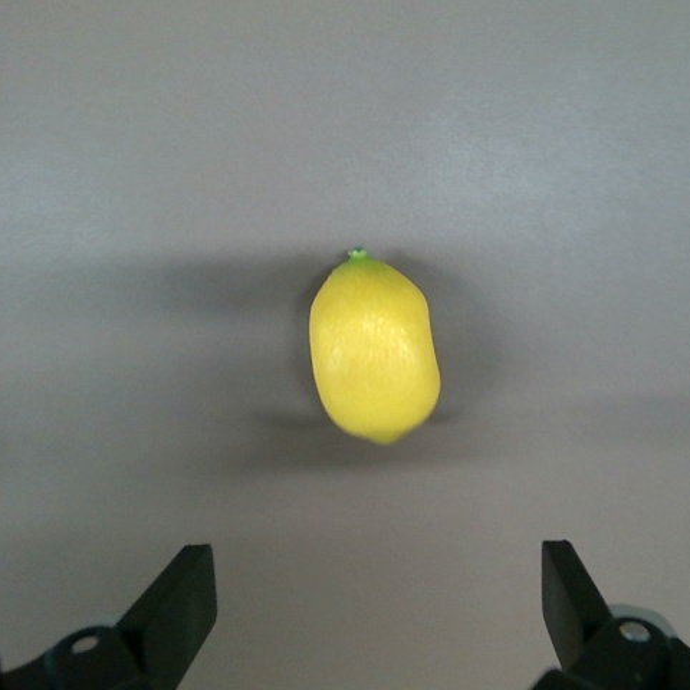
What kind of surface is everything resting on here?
A plain, smooth grey surface
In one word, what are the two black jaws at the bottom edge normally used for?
Gripping
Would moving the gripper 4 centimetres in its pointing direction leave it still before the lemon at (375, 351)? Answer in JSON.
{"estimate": true}
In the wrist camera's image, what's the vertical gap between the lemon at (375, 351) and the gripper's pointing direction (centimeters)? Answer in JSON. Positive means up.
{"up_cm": 4.8}
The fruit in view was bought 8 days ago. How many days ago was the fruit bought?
The fruit was bought 8 days ago.
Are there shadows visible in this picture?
Yes, there are soft shadows.
